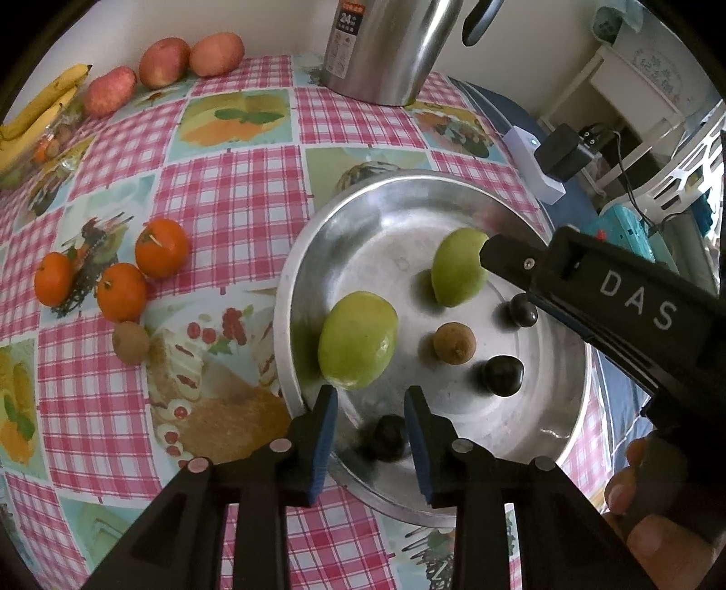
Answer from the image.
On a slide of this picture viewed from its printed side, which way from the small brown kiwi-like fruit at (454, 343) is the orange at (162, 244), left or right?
left
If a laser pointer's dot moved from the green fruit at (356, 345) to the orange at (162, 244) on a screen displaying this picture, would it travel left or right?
left
